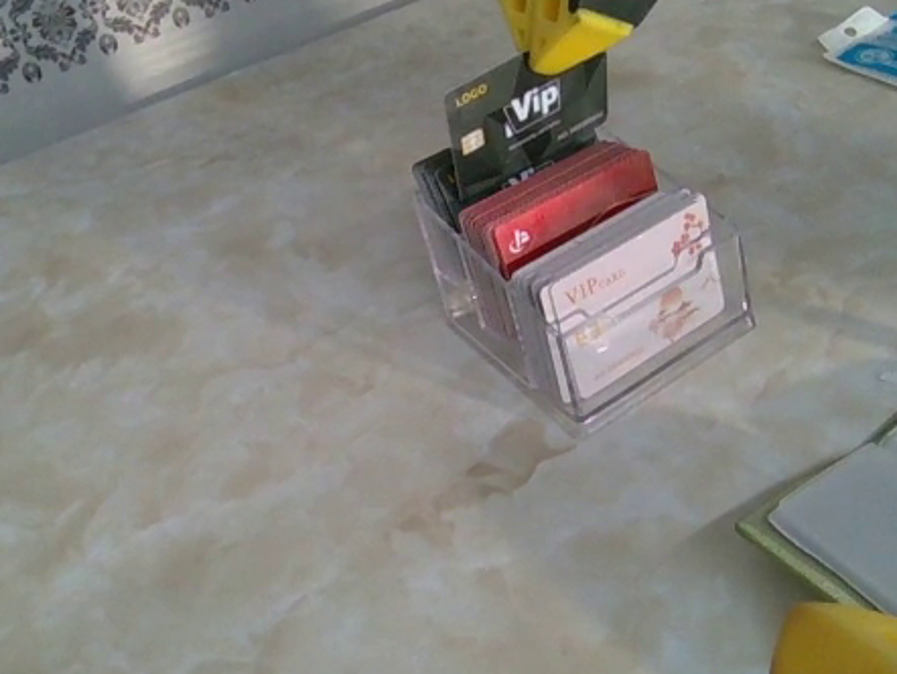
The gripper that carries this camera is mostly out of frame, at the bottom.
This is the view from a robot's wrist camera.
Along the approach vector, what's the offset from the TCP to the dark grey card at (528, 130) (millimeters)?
It's 288 mm.

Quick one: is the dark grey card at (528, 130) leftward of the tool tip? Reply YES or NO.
NO

